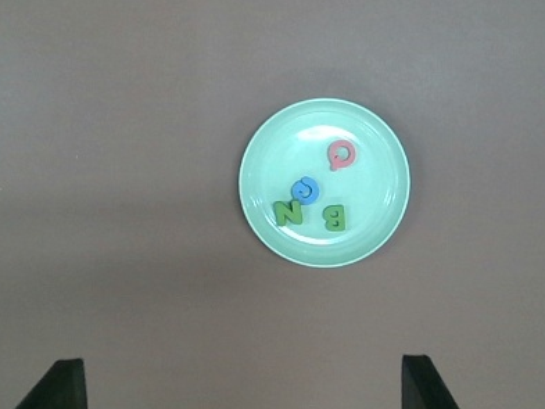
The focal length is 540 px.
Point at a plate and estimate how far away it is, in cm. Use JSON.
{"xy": [323, 172], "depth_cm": 64.2}
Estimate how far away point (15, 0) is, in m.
0.639
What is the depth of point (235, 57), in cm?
63.8
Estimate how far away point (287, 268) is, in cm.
65.9
